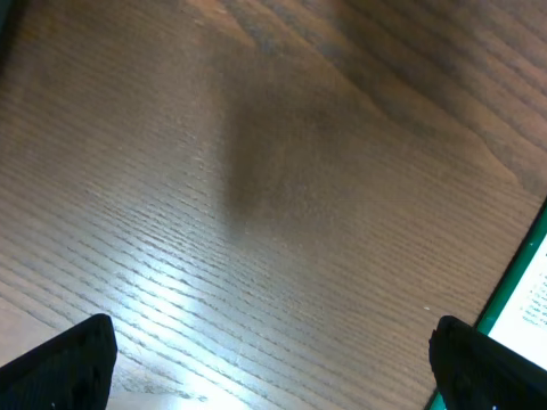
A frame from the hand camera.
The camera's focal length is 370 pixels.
1. Report the depth value at the point at [193, 230].
Maybe 0.20 m.
2. What's the camera depth reading for the point at [131, 277]?
Close to 0.20 m.
3. The point at [380, 115] — depth?
0.20 m or so.
4. Has the point at [243, 351] got more than 0.5 m of space between it and the camera? (yes/no)
no
5. Please tell me the depth of the point at [8, 93] as seen from the camera.
The depth is 0.19 m.
6. Please give distance of the point at [131, 277] from the point at [8, 93].
It's about 0.11 m.
7. I need the actual distance from the point at [193, 230] to the point at [380, 115], not the on-screen one.
Somewhere around 0.12 m.
